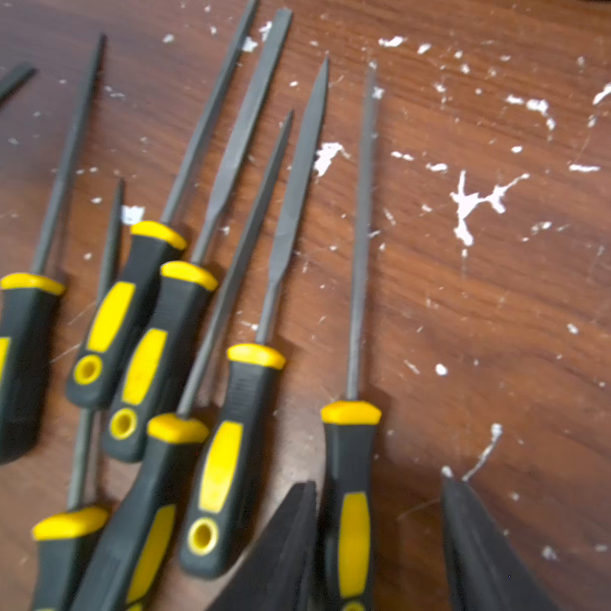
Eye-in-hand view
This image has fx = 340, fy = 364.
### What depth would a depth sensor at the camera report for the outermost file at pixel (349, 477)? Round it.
4 in

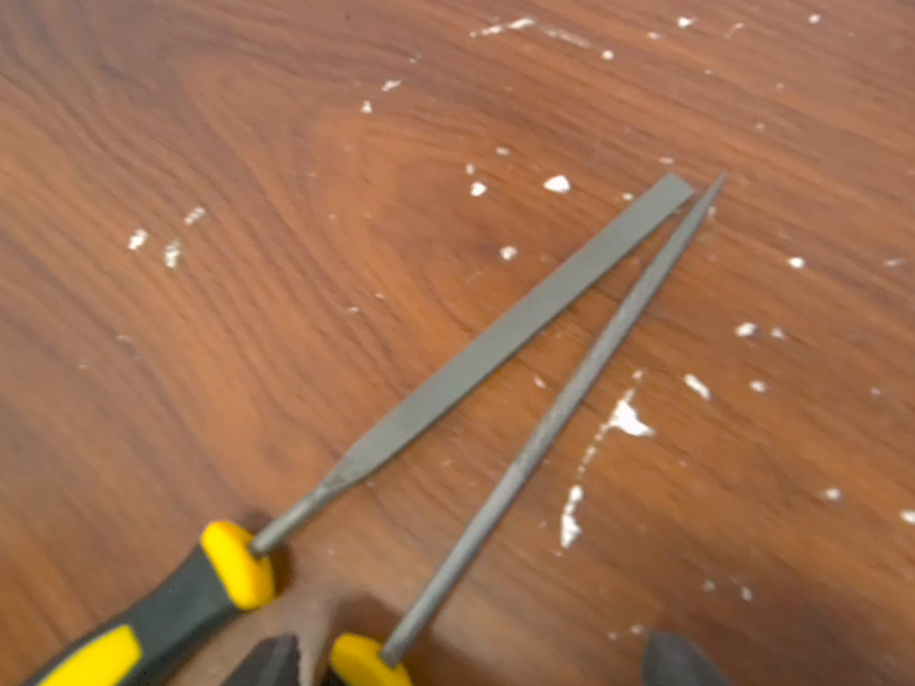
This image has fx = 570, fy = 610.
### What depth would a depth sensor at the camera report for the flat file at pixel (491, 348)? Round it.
5 in

